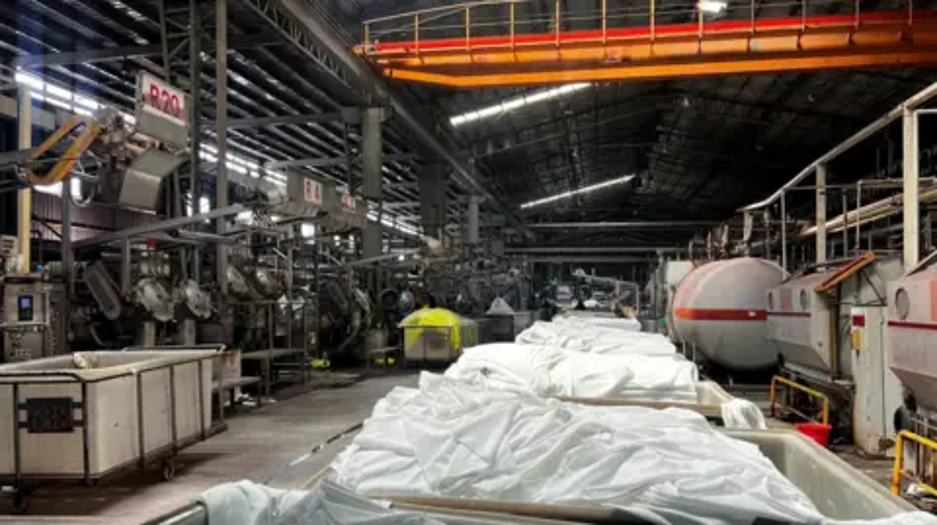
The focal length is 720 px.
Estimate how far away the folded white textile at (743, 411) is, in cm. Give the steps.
Edge pixels: (720, 414), (763, 414)
Physical size ~ 21.6 cm
Apparent size = 763 - 720 = 43 px
Distance from the camera = focal length * physical size / apparent size = 720 * 21.6 / 43 = 361.7 cm
